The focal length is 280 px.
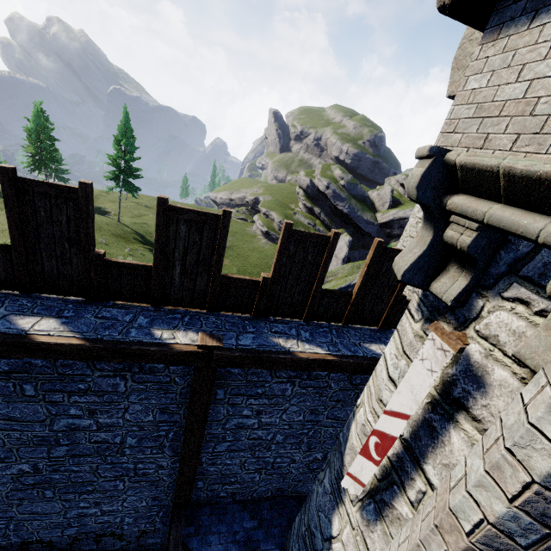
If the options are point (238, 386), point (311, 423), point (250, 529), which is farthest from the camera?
point (250, 529)

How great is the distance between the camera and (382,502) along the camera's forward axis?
3.54 m

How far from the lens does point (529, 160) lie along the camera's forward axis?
193 centimetres

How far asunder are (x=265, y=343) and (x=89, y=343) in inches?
107

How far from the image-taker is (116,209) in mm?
48500

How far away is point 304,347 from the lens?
513cm

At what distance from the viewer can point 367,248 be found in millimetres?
52375

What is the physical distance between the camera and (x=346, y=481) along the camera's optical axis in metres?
3.87

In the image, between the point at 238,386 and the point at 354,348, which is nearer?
the point at 238,386

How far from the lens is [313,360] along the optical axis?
197 inches

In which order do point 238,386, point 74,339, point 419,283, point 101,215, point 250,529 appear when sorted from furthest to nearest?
1. point 101,215
2. point 250,529
3. point 238,386
4. point 74,339
5. point 419,283

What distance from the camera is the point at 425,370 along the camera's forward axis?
9.35 ft

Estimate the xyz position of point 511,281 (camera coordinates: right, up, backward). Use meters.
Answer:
(2.09, -0.05, -2.43)

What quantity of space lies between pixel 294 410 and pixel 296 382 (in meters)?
0.82

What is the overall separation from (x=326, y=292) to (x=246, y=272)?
37.6 metres

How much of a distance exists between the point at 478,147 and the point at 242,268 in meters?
41.6

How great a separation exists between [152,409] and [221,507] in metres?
3.86

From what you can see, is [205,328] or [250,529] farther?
[250,529]

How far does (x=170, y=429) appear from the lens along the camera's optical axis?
536cm

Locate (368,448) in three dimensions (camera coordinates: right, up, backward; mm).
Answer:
(1187, -2214, -3533)

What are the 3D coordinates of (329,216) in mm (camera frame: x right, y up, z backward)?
(10352, 11345, -53000)

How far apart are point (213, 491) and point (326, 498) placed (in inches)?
129

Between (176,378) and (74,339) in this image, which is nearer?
(74,339)
